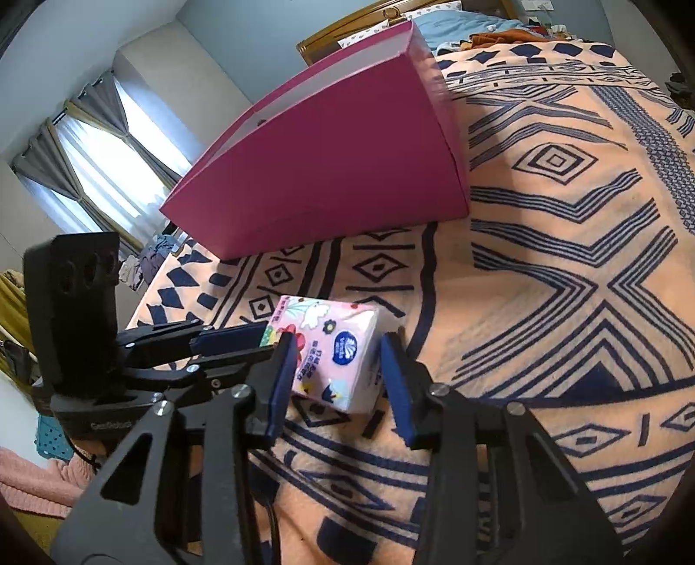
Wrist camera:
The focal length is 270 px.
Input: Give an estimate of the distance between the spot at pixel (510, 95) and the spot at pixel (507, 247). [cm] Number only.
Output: 20.9
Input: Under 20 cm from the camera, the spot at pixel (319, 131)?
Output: Yes.
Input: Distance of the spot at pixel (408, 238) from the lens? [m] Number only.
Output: 0.169
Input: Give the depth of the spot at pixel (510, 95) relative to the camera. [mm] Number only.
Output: 192
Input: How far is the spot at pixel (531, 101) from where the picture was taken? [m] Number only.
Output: 0.170
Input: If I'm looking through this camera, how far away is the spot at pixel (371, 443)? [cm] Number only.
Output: 10.8
